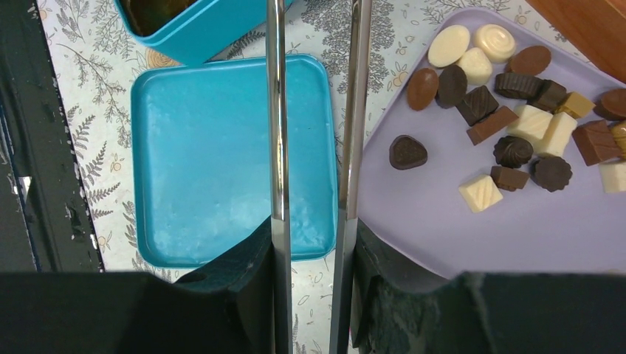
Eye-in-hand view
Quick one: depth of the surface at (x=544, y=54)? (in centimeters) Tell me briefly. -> 26.6 cm.
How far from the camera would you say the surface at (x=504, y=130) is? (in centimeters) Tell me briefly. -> Maybe 27.9 cm.
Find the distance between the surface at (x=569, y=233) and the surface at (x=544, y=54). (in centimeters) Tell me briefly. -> ~15.4 cm
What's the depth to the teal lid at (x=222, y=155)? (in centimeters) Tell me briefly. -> The camera is 29.7 cm from the teal lid at (x=222, y=155).
